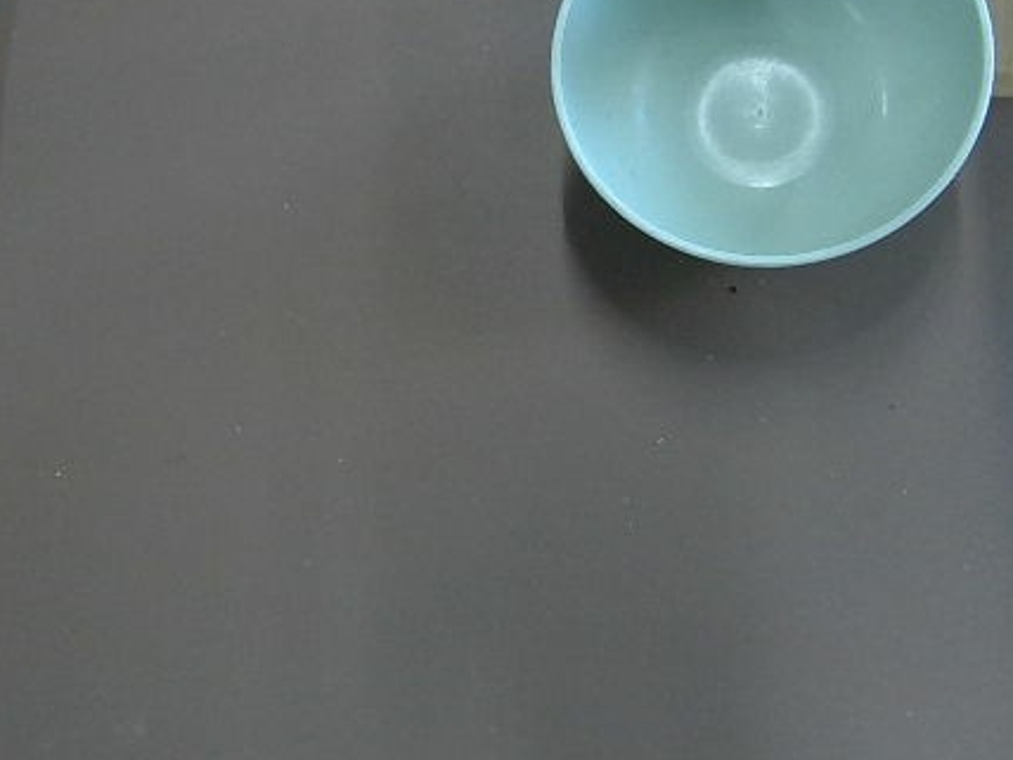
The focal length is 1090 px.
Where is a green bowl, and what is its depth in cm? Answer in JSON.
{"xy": [775, 39], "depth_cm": 38.7}
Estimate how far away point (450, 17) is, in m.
0.420
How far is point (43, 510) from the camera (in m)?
0.404
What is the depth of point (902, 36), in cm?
36.1
